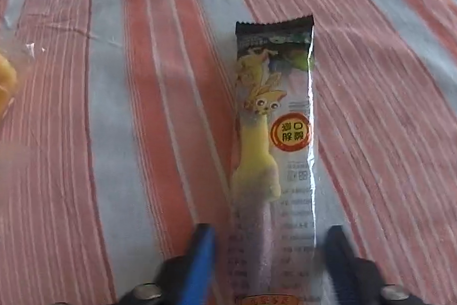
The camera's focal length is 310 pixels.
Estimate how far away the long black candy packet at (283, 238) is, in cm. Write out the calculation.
Actual span ≈ 3.0 cm
Opposite edges: (230, 238), (315, 239)
Span in the image = √((315 − 230)² + (239 − 238)²) = 85 px
Distance = focal length × actual span ÷ span in the image = 310 × 3.0 ÷ 85 = 10.9 cm
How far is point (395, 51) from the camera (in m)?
0.17
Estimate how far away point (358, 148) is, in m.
0.14
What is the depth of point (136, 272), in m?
0.12
